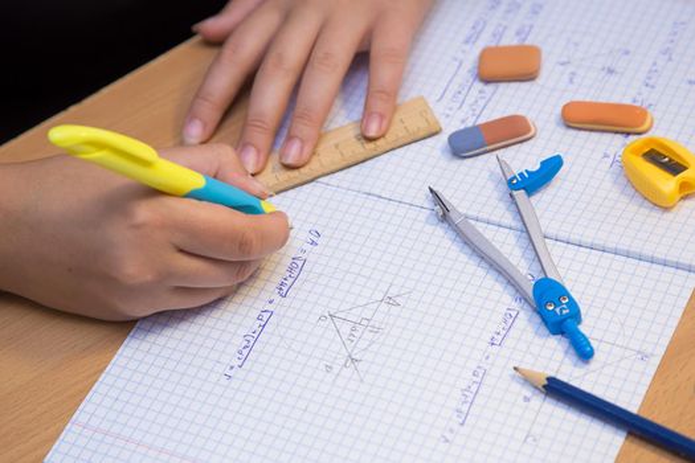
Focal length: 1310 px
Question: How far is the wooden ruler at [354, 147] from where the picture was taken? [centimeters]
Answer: ~68.1 centimeters

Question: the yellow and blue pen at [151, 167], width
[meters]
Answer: ~0.014 meters

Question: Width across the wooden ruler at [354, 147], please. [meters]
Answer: ~0.020 meters

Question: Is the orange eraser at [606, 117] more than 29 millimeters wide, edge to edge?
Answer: No

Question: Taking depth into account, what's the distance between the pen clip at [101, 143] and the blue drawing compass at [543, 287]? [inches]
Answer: ~8.2 inches

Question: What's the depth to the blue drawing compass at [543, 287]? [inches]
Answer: ~23.6 inches

